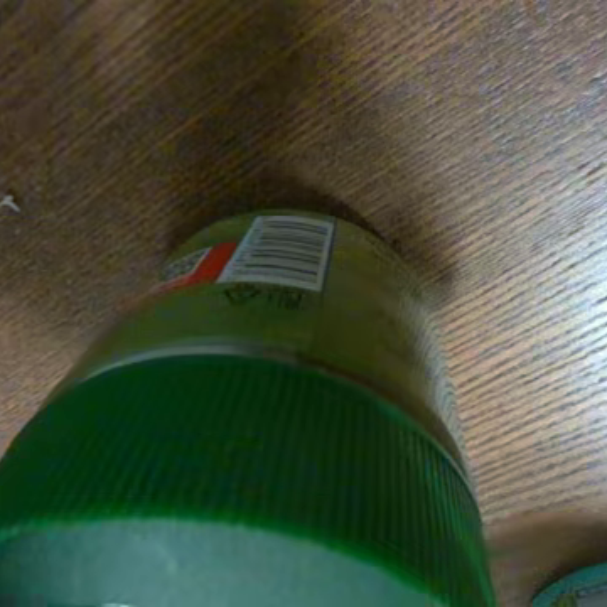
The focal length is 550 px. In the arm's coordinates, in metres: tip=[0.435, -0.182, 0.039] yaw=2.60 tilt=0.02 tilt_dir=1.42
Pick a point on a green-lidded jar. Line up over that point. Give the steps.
Green-lidded jar: at (290, 424)
Where the gripper would land: (365, 362)
Offset right in the picture ~ -0.009 m
Offset up in the picture ~ 0.036 m (measured parallel to the ground, though from here the point appears below the landing spot)
Picture right, in the arm's axes = (cos(yaw), sin(yaw)) = (cos(2.60), sin(2.60)) = (-0.857, 0.516)
Picture up, in the arm's axes = (-sin(yaw), cos(yaw)) = (-0.516, -0.857)
Move = offset right * picture right + offset up * picture up = -0.009 * (-0.857, 0.516) + 0.036 * (-0.516, -0.857) = (-0.011, -0.035) m
Goal = tip + move = (0.435, -0.182) + (-0.011, -0.035) = (0.424, -0.217) m
Length of the move = sqrt((-0.011)**2 + (-0.035)**2) = 0.037 m
Lined up already (within 0.02 m)? 0.037 >= 0.02, so no
